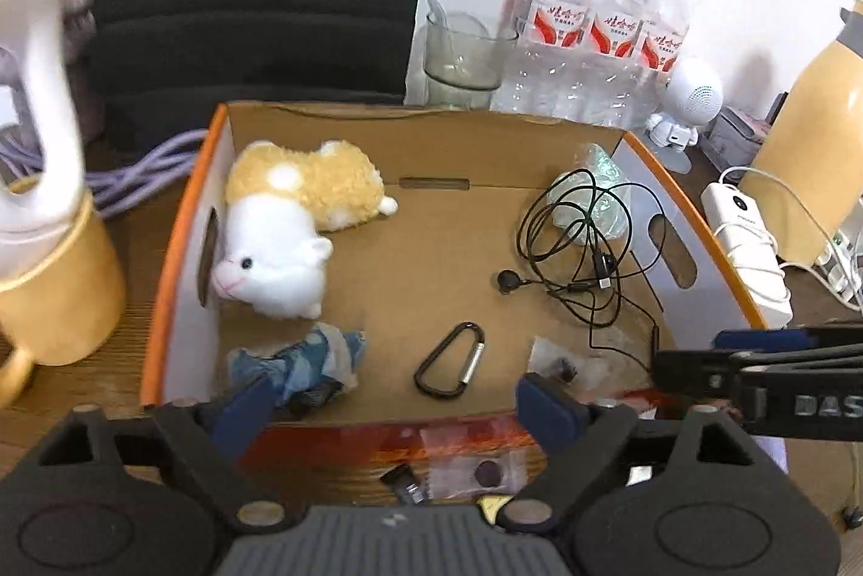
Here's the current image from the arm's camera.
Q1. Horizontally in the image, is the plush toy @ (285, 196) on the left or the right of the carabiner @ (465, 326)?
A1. left

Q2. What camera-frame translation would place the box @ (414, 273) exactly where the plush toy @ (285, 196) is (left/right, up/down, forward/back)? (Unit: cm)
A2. 7.7 cm to the left, 4.6 cm up and 3.8 cm back

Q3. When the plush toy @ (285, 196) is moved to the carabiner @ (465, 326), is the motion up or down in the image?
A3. down

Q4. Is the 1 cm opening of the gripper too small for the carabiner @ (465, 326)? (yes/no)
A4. yes

